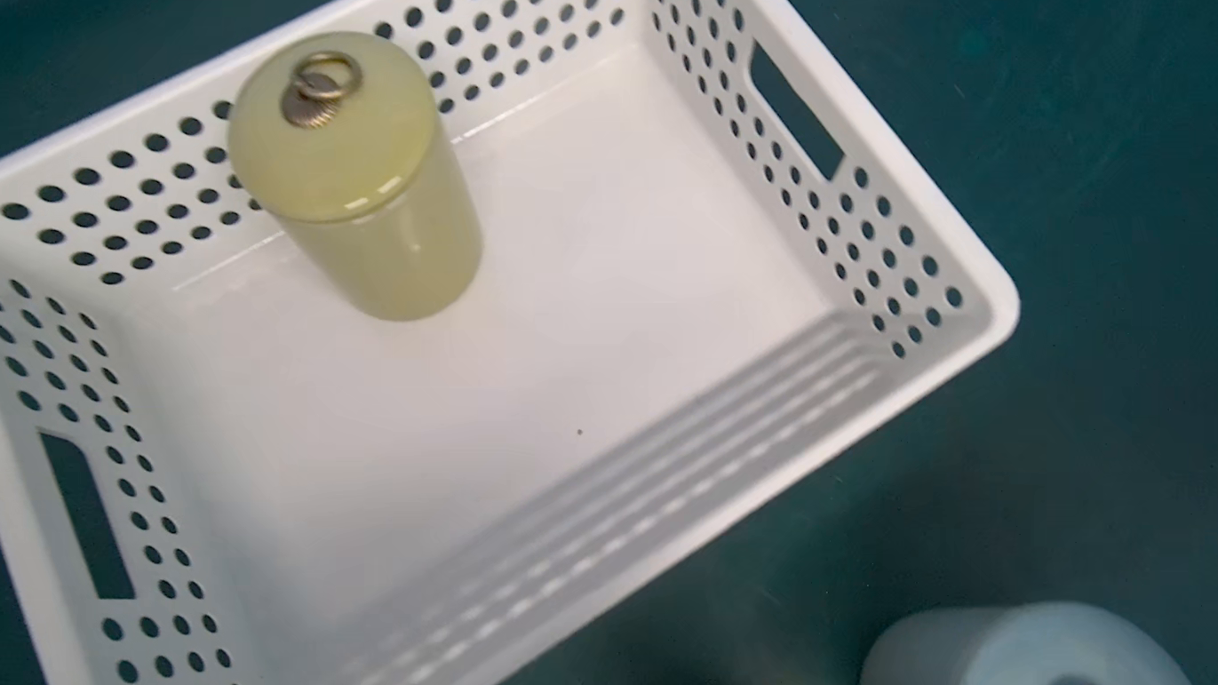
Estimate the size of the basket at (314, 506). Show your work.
Physical size ~ 33.5 cm
Edge pixels: (4, 555), (877, 113)
Size in pixels = sqrt((877 - 4)**2 + (555 - 113)**2) = 979 px
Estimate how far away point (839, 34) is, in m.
0.337
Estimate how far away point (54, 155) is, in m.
0.230
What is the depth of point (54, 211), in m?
0.243
